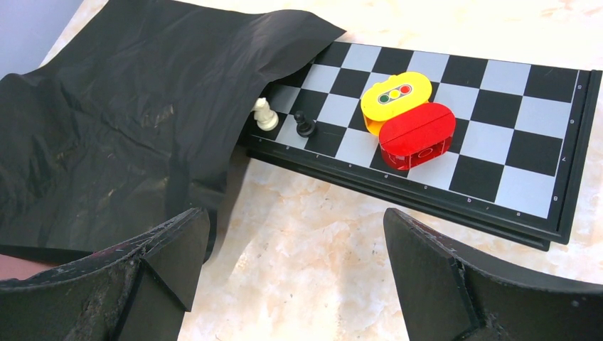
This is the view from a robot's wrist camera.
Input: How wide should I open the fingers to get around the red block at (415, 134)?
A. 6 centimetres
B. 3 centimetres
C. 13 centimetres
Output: A
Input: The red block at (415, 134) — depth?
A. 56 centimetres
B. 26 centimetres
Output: B
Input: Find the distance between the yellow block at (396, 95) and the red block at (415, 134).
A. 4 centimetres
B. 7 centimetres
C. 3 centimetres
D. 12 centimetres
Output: A
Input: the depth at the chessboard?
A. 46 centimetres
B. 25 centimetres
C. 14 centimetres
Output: B
